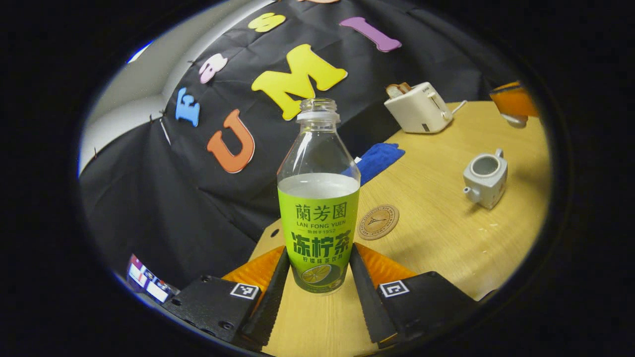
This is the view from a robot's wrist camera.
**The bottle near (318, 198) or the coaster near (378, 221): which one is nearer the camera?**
The bottle

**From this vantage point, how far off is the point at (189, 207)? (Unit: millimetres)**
624 millimetres

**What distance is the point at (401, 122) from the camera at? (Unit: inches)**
19.5 inches

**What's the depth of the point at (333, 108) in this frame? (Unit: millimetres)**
98 millimetres

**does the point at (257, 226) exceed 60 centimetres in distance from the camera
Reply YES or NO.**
YES

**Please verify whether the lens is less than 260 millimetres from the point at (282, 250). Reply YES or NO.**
YES

